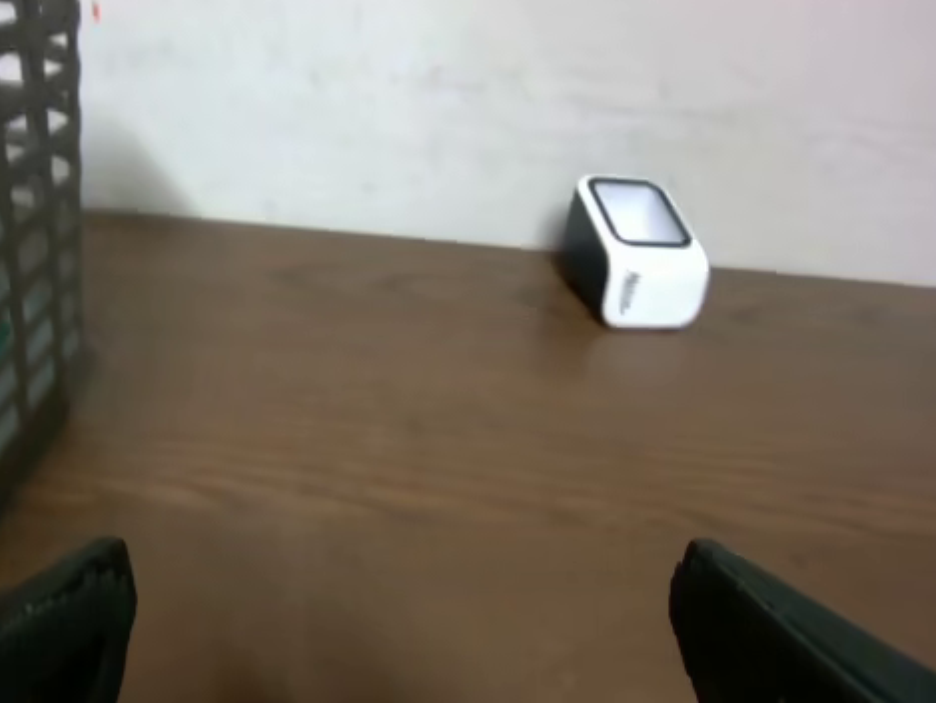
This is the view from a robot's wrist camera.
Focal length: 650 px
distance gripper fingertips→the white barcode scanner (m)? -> 0.446
